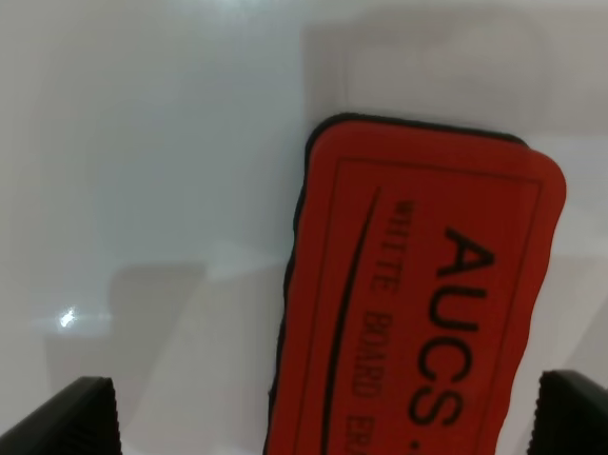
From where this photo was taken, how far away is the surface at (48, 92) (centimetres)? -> Estimated at 13.4 cm.
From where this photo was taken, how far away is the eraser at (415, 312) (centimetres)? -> Estimated at 14.2 cm.
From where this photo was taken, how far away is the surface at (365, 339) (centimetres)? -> Estimated at 14.4 cm.
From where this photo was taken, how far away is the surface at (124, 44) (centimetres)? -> Estimated at 13.6 cm.
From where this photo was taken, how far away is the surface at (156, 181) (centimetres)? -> Estimated at 14.4 cm.
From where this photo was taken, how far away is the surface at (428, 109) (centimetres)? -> Estimated at 14.1 cm.
